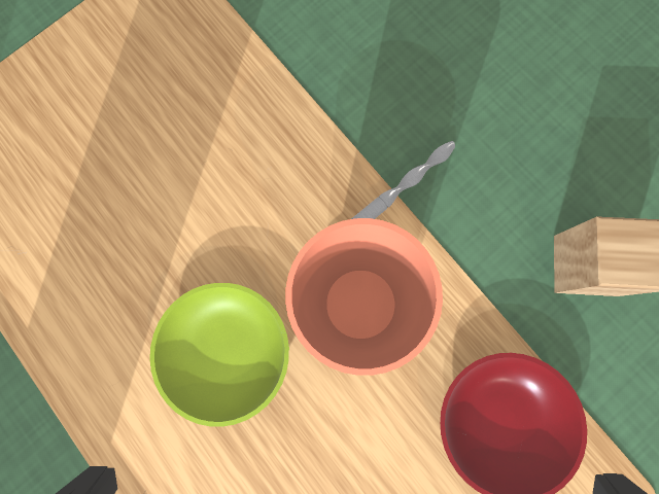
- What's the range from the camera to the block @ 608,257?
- 27.4 cm.
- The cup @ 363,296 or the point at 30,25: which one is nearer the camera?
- The cup @ 363,296.
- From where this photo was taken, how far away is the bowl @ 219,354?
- 33.3 cm.
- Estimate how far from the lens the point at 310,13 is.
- 37.8 cm.
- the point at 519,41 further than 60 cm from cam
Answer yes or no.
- No.
